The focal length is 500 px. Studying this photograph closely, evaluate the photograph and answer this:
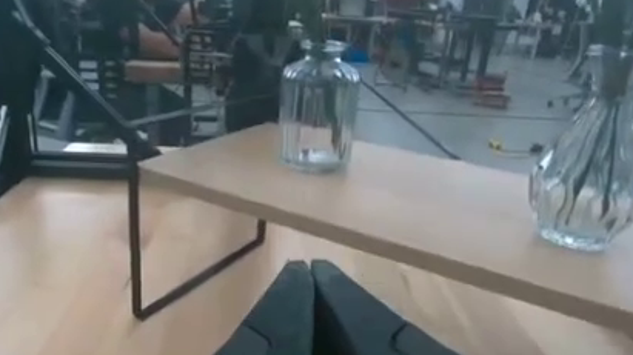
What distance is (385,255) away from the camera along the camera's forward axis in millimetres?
295

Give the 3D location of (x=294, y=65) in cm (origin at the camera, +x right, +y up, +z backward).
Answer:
(-1.8, 8.8, -39.9)

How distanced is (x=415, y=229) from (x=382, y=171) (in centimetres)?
11.7

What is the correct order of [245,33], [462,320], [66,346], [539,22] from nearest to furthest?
1. [66,346]
2. [462,320]
3. [245,33]
4. [539,22]

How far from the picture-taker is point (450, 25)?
15.479 feet

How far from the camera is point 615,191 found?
0.290 metres

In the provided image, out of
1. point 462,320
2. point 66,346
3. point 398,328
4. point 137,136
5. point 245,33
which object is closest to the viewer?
point 398,328

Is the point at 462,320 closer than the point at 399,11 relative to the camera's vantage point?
Yes

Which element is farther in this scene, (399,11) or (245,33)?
(399,11)

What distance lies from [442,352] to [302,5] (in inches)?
13.68

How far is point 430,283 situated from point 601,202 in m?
0.270

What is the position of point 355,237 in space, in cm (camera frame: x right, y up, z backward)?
(2.2, -3.6, -30.1)

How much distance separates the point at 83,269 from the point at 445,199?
1.175ft

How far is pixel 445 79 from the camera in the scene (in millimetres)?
4839

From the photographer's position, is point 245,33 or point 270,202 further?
point 245,33

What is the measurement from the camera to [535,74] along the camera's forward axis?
187.56 inches

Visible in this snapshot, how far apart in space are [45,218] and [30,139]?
191 millimetres

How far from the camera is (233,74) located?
1.857ft

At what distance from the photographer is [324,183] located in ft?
1.233

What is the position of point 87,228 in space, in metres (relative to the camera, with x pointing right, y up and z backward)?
(-0.276, -0.061, -0.573)

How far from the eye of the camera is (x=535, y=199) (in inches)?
12.62

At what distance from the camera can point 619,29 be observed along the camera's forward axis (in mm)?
274

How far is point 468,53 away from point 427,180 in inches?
183.84
